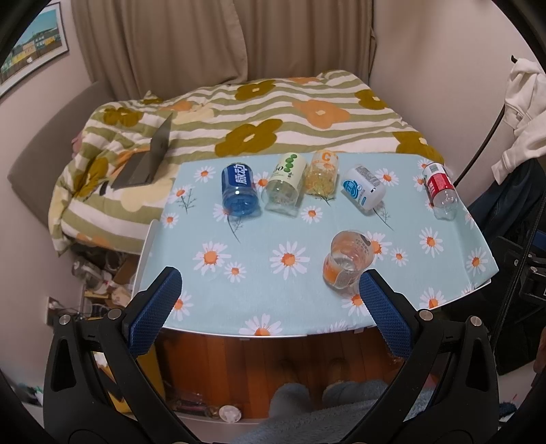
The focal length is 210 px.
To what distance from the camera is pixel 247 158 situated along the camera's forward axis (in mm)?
502

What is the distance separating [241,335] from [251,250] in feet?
0.48

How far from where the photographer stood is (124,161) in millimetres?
870

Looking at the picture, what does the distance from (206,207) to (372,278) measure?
374 mm

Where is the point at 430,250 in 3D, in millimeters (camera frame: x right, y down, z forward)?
(310, 81, 319)

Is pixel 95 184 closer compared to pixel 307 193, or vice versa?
pixel 307 193

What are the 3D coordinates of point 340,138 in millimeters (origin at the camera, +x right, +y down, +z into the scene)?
(287, -296, 814)

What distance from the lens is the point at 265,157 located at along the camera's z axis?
50.1cm

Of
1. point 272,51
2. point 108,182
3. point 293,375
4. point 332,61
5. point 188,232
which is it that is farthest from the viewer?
point 332,61

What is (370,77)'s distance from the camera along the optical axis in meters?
1.30

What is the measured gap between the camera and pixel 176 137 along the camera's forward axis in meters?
0.94

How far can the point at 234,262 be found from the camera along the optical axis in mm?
342

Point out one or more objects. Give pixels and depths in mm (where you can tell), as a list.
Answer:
- orange cup [348, 263]: 242 mm
- bench [246, 236]: 373 mm
- flowered bed [259, 116]: 952 mm
- laptop [147, 161]

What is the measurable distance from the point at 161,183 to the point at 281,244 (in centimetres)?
62.1

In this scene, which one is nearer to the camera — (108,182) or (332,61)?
(108,182)

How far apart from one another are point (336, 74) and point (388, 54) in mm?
439

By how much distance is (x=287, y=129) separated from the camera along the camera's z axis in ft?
2.74

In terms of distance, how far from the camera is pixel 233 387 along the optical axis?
0.73 m
